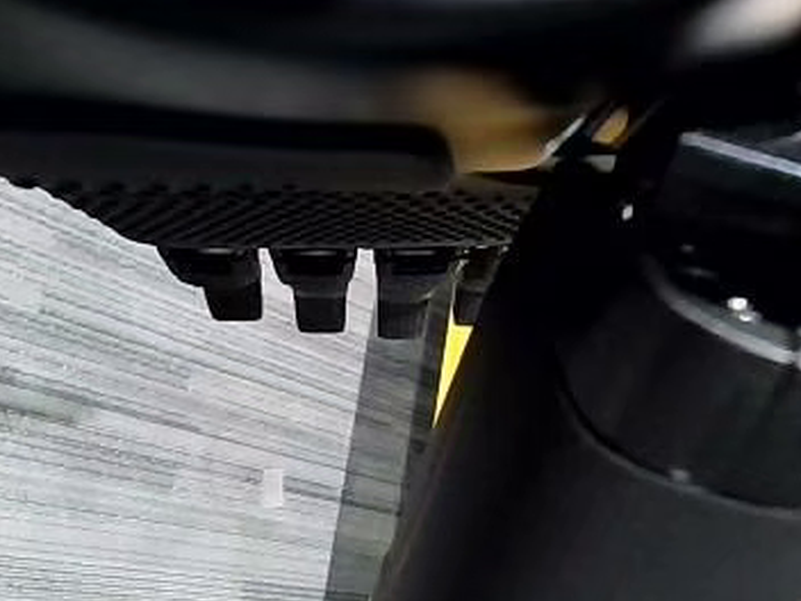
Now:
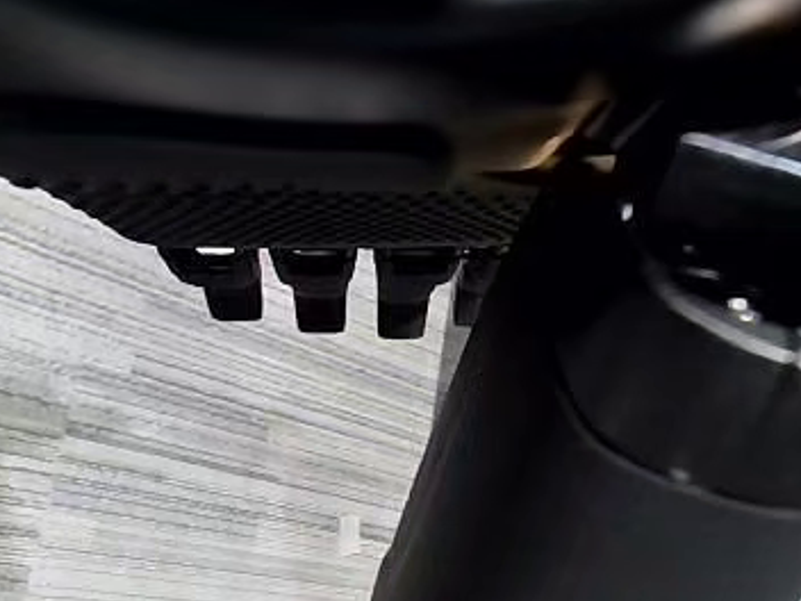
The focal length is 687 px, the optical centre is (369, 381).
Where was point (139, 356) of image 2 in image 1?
[48, 295]
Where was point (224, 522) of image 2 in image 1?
[139, 470]
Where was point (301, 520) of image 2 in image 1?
[223, 471]
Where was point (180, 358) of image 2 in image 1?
[93, 300]
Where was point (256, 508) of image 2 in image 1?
[174, 458]
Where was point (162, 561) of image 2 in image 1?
[72, 506]
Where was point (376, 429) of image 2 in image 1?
[303, 383]
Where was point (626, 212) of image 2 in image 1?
on the gripper
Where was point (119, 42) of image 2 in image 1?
on the gripper
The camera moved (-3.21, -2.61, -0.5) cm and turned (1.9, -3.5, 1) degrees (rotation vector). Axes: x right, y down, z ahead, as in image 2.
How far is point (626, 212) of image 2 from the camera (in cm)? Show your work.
Same point in image 1: it moves with the camera, so can't triangulate
Depth: about 6.0 cm
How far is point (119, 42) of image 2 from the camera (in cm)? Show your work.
Same point in image 1: it moves with the camera, so can't triangulate
Depth: about 5.2 cm
